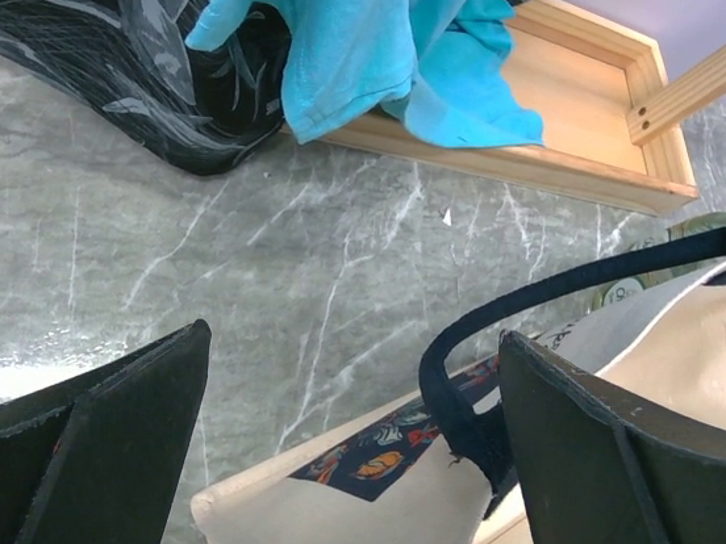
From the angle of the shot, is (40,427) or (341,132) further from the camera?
(341,132)

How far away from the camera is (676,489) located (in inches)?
2.37

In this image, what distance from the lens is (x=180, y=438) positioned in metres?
0.130

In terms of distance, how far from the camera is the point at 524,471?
121mm

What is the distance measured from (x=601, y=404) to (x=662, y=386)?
1.097 feet

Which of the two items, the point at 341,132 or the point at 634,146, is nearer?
the point at 341,132

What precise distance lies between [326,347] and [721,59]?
1.747 feet

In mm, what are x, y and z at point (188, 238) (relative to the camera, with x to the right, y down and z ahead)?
(-133, -26, 396)

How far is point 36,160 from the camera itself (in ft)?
1.214

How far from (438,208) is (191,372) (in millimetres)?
395

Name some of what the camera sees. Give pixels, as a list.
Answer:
- strap (455, 396)

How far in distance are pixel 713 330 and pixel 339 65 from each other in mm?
295

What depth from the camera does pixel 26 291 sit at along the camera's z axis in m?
0.343

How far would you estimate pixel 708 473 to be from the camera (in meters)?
0.054

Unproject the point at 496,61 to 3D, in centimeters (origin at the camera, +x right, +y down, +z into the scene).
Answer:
(14.7, -23.2, 56.4)

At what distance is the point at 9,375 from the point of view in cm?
32.4

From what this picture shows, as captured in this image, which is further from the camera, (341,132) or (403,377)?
(341,132)

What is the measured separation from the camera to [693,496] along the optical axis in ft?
0.187
